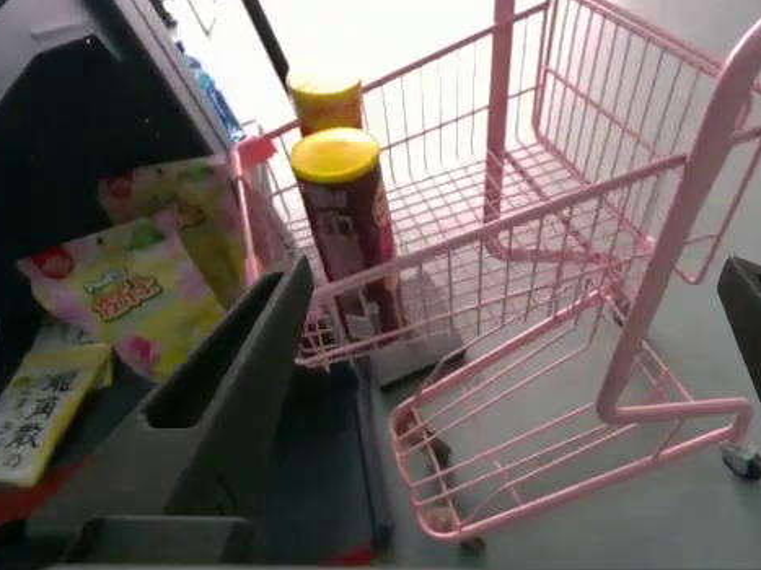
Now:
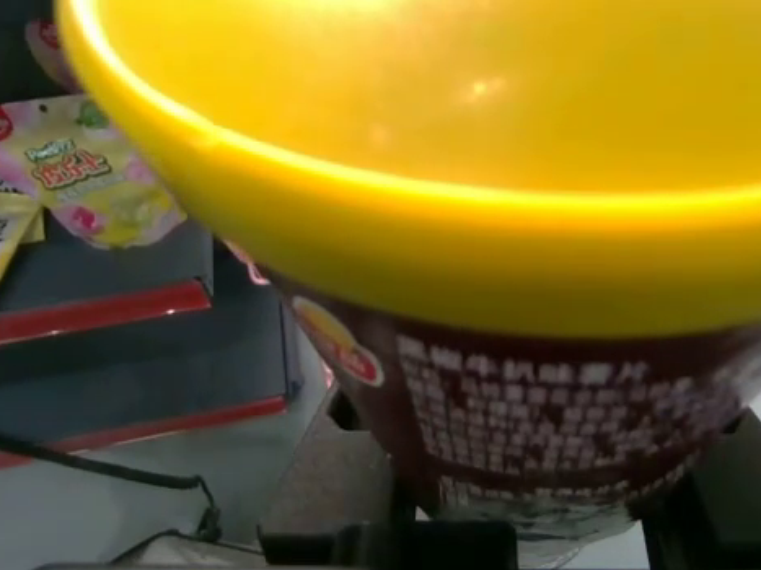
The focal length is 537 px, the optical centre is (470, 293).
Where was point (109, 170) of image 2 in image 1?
[160, 291]
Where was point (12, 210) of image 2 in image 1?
[84, 360]
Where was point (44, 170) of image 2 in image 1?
[102, 301]
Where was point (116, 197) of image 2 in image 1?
[169, 320]
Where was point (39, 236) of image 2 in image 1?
[107, 382]
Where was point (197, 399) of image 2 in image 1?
[280, 560]
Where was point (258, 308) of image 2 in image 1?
[337, 447]
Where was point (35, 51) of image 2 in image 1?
[103, 205]
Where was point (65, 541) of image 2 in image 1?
out of view
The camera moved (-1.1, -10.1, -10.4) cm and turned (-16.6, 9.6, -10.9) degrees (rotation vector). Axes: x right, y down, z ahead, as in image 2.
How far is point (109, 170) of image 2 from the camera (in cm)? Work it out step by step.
Match in image 1: (160, 291)
Lens distortion: small
With the camera's turn undone = (160, 291) rotated by (16.6, -9.6, 10.9) degrees = (23, 38)
Disparity in y = 38 − 170 = -132 px
Pixels from centre = 38 − 293 = -255 px
Depth = (focal length × move down − pixels from centre × move ahead) / disparity = (537 × (-10.1) − (-255) × (-10.4)) / (-132) = (-5423.7 − 2652) / (-132) = -8075.7 / (-132) = 61.2 cm
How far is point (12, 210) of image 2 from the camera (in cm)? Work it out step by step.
Match in image 1: (84, 360)
Lens distortion: small
With the camera's turn undone = (84, 360) rotated by (16.6, -9.6, 10.9) degrees = (-78, 103)
Disparity in y = 103 − 210 = -107 px
Pixels from centre = 103 − 293 = -190 px
Depth = (focal length × move down − pixels from centre × move ahead) / disparity = (537 × (-10.1) − (-190) × (-10.4)) / (-107) = (-5423.7 − 1976) / (-107) = -7399.7 / (-107) = 69.2 cm
